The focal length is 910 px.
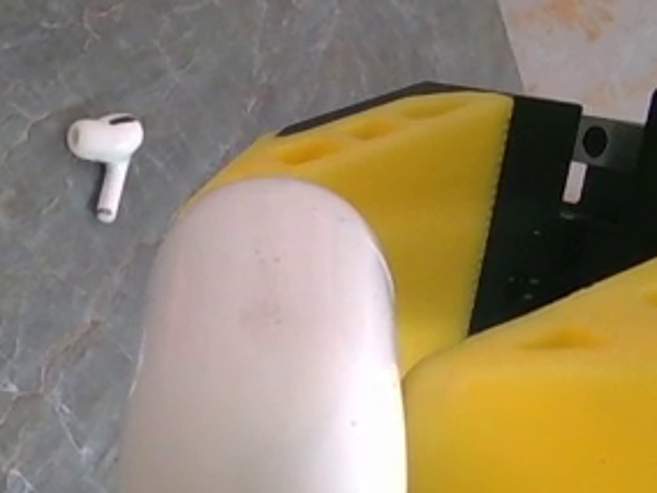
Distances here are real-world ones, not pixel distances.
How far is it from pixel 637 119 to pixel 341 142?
1.847 ft

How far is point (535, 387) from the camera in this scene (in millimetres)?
75

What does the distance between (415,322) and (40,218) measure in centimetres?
14.7

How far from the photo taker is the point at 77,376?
0.260 m

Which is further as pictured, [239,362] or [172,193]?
[172,193]

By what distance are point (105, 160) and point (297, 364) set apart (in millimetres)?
227

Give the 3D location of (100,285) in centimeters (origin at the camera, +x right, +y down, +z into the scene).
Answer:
(-7.0, 1.2, 27.4)

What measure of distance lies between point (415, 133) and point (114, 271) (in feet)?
0.530

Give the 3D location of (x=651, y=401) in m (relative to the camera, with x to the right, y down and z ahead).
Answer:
(0.025, 0.012, 0.073)

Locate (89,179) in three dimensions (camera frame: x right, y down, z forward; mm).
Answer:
(-74, -21, 277)

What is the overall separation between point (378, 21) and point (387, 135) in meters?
0.331

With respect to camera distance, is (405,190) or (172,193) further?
(172,193)

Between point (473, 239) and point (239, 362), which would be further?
point (473, 239)

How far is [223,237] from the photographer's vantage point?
69 mm

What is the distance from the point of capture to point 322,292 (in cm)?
6.5

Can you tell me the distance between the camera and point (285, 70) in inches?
14.95

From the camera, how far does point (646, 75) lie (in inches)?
25.49

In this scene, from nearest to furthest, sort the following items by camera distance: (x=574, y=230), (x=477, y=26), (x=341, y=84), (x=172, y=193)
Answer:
(x=574, y=230)
(x=172, y=193)
(x=341, y=84)
(x=477, y=26)

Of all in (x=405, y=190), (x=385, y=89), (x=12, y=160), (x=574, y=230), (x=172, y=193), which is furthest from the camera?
(x=385, y=89)

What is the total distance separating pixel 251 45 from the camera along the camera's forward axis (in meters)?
0.361

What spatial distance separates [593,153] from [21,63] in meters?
0.168

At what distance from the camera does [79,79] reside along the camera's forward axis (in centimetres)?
28.0

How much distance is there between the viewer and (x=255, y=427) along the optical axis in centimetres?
6.0
